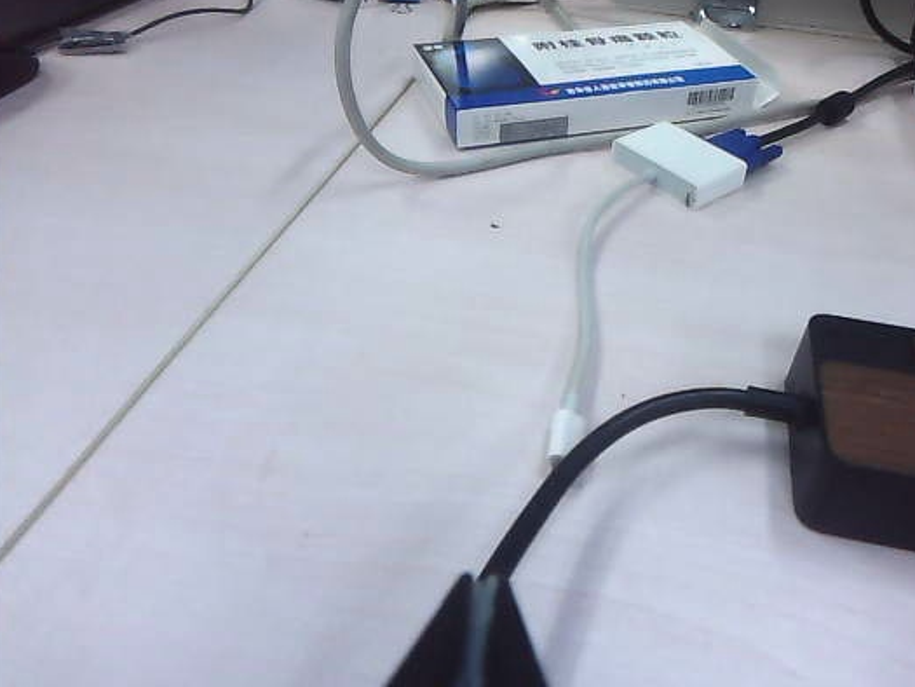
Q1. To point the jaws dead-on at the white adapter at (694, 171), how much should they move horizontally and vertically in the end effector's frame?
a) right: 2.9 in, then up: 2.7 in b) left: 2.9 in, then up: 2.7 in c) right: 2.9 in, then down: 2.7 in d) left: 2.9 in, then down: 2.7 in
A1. c) right: 2.9 in, then down: 2.7 in

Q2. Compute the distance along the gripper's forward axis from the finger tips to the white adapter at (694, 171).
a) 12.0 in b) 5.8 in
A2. a) 12.0 in

